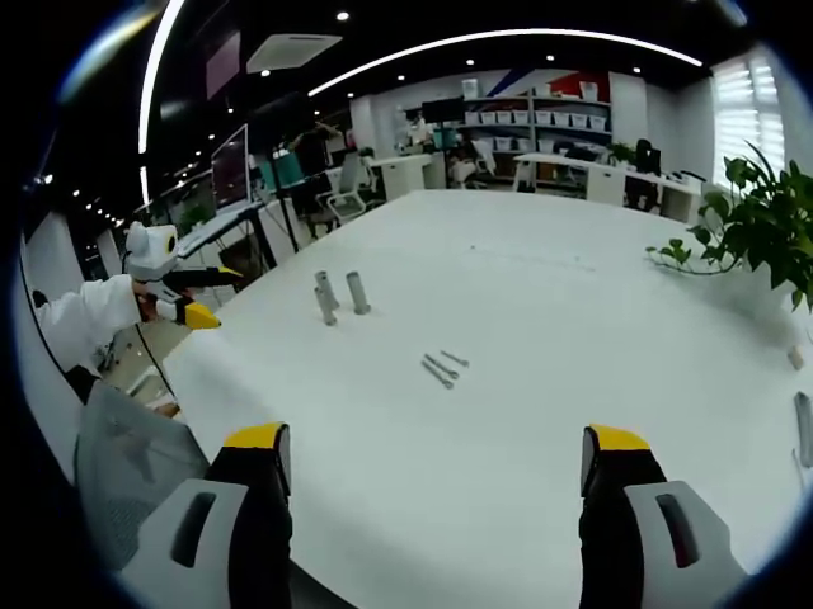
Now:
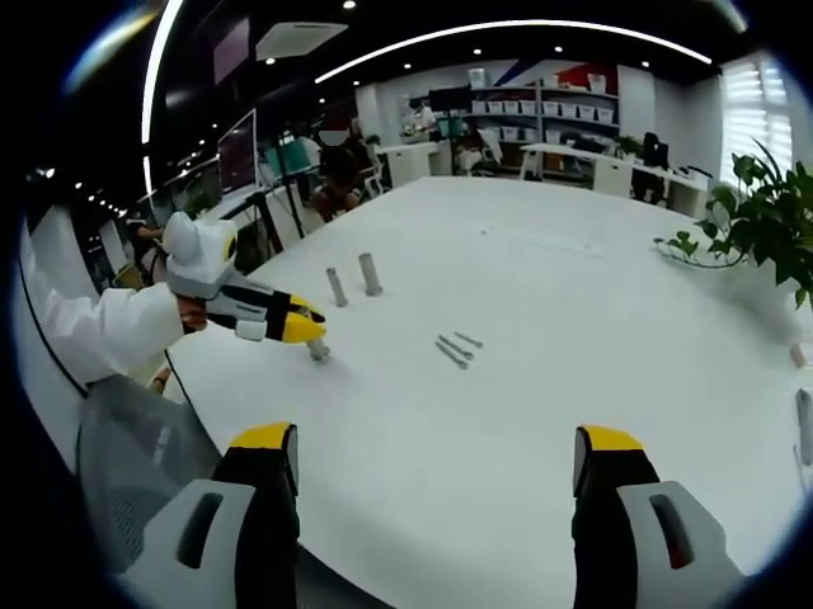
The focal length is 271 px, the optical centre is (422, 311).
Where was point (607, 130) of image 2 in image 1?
[600, 137]
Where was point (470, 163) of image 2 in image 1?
[464, 174]
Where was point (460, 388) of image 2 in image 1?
[445, 408]
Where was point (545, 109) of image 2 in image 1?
[538, 119]
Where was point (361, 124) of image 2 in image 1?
[355, 137]
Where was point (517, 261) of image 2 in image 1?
[506, 277]
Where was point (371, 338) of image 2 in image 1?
[358, 357]
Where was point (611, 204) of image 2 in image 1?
[604, 213]
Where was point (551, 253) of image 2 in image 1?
[541, 266]
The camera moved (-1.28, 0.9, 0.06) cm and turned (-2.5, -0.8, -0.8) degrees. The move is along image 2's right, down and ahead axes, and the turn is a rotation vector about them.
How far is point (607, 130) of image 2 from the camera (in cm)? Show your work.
Match in image 1: (600, 137)
Lens distortion: too large to triangulate
Depth by eye: about 300.0 cm
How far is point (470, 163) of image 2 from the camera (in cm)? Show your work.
Match in image 1: (464, 174)
Lens distortion: too large to triangulate
Depth by eye: about 378.5 cm
